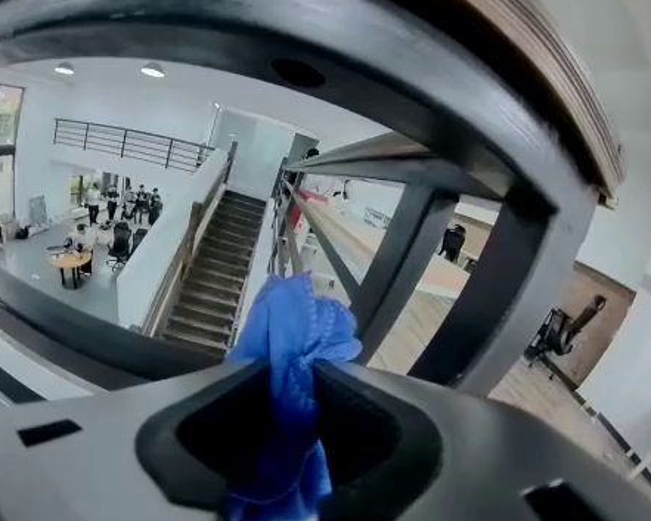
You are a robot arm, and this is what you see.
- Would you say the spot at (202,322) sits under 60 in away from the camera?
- No
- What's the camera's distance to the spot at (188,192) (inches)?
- 126.5 in
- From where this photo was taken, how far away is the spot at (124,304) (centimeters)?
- 199.3 cm
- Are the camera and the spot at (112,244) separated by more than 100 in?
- Yes
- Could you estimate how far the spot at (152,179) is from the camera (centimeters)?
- 478.5 cm
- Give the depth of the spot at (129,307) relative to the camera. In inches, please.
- 82.5 in
